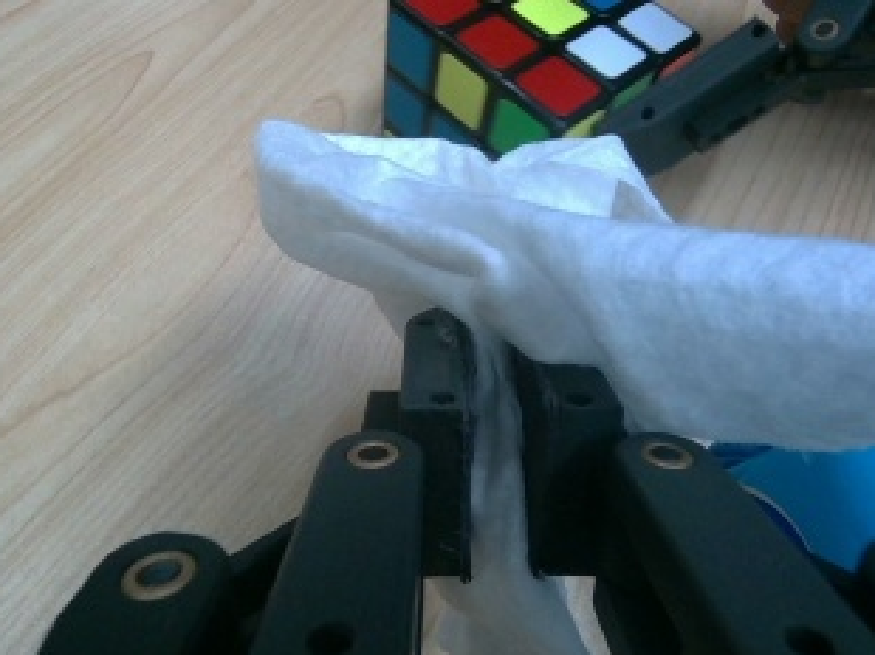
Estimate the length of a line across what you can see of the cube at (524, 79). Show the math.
Real span ≈ 7.5 cm
Opposite edges: (385, 79), (653, 79)
Span in pixels = 653 - 385 = 268 px
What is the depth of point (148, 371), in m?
0.153
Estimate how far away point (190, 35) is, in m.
0.213
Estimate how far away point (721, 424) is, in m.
0.084
